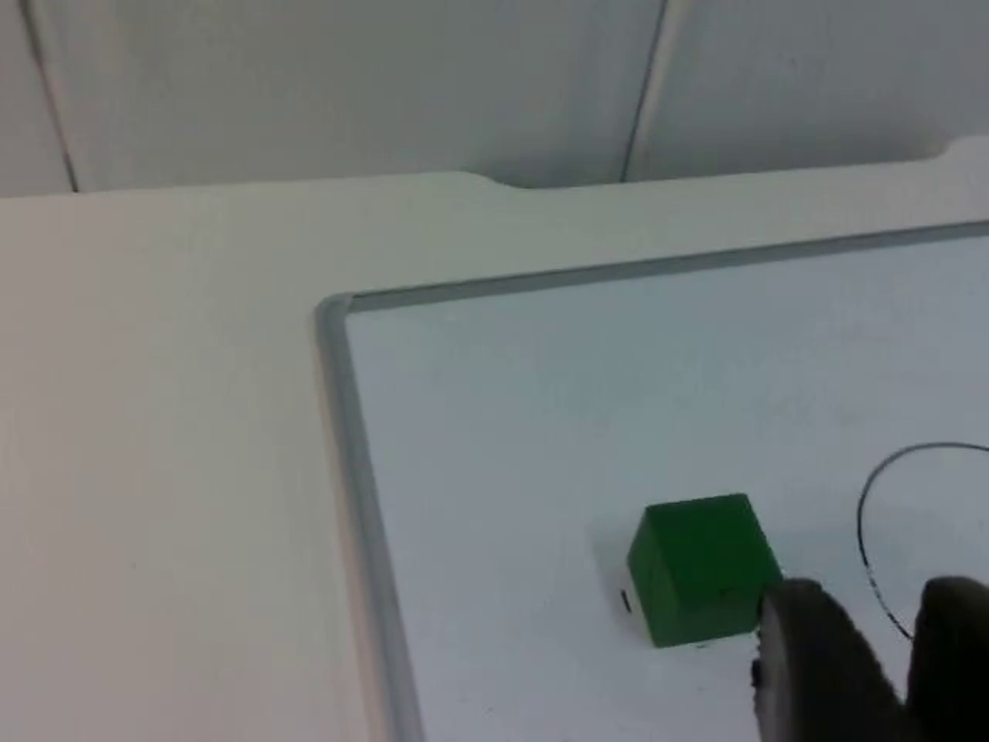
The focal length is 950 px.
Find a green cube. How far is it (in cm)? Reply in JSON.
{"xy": [702, 563], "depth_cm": 41.0}
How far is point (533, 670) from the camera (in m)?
0.428
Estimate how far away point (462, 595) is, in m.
0.450
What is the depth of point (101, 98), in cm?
59.4
